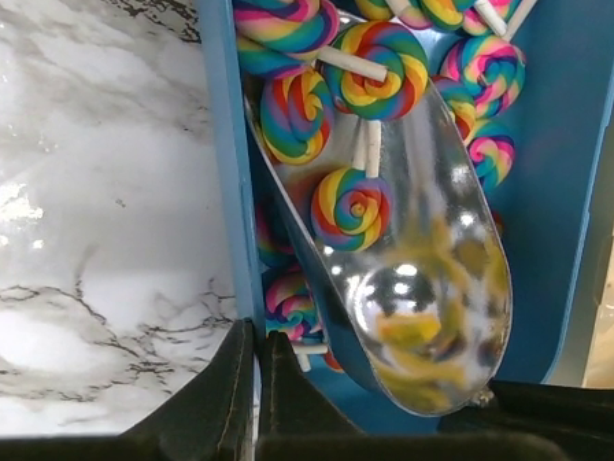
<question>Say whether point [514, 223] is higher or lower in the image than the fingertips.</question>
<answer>higher</answer>
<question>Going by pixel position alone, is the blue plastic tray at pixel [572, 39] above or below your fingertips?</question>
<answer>above</answer>
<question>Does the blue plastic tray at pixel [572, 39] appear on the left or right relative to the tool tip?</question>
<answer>right</answer>
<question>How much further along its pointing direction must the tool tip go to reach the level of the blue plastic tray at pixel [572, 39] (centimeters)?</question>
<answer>6</answer>
